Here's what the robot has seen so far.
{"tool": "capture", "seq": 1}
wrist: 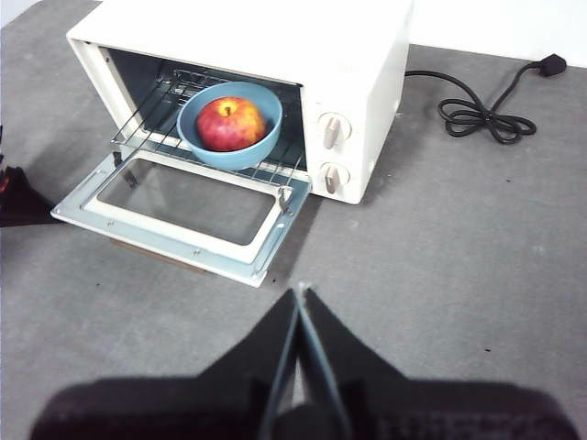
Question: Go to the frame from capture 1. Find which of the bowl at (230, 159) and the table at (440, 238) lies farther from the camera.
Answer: table

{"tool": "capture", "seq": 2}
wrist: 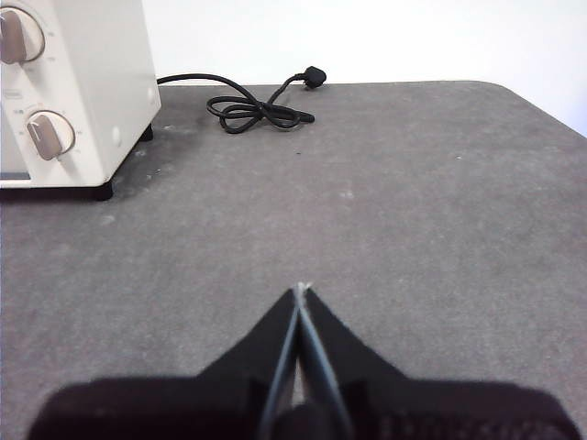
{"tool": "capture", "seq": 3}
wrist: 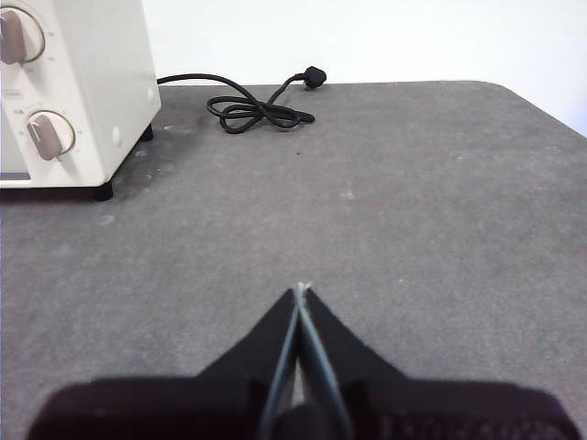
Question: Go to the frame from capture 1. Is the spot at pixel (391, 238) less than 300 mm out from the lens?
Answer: no

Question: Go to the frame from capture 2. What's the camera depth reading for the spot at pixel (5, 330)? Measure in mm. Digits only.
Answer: 267

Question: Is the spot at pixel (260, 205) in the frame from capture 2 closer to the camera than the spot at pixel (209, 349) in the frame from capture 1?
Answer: yes

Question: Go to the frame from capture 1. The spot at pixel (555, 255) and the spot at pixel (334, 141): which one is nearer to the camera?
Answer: spot at pixel (334, 141)

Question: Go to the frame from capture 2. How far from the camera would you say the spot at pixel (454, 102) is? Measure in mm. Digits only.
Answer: 659

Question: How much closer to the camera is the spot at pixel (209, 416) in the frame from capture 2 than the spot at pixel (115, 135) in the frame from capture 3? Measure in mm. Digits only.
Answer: 337

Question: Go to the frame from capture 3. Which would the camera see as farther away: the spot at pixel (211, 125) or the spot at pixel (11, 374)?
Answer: spot at pixel (211, 125)

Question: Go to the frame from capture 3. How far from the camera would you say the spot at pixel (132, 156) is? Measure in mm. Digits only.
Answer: 484

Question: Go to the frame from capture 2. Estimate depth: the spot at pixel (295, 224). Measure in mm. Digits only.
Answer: 372

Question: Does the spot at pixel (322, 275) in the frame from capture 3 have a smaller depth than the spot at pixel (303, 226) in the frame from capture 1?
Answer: yes

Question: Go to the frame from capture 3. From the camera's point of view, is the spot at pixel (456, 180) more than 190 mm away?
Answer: yes

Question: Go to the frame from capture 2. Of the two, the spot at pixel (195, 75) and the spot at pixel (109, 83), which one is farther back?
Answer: spot at pixel (195, 75)

